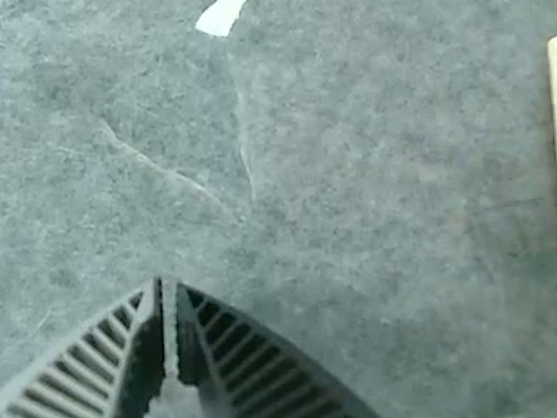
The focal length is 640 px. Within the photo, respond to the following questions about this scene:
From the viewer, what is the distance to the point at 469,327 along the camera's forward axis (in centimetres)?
15.7

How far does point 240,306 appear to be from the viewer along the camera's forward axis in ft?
0.507

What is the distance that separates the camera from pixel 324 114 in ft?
0.551

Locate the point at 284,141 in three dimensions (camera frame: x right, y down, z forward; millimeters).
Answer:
(1, -17, 166)

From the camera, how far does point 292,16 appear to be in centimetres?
17.4

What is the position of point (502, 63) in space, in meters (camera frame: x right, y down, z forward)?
(0.058, -0.038, 0.174)

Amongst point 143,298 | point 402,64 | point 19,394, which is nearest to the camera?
point 19,394

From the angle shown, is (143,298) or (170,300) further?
(170,300)

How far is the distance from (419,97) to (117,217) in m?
0.083

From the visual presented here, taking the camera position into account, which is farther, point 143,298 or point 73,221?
point 73,221

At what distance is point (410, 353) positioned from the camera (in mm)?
154

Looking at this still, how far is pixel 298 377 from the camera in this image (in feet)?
0.337

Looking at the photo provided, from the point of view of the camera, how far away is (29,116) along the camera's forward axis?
163mm

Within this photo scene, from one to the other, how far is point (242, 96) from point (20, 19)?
0.214ft

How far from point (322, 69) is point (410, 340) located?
7.2 centimetres

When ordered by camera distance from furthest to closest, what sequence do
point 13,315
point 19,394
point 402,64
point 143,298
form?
1. point 402,64
2. point 13,315
3. point 143,298
4. point 19,394

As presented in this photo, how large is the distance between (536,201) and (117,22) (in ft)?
0.385

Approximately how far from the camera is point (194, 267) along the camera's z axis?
15.6 centimetres

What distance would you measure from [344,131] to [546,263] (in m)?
0.057

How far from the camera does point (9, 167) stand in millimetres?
159

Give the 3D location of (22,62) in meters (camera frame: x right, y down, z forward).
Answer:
(-0.069, -0.039, 0.167)

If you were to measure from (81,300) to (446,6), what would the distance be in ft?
0.402

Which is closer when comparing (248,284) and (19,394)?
(19,394)
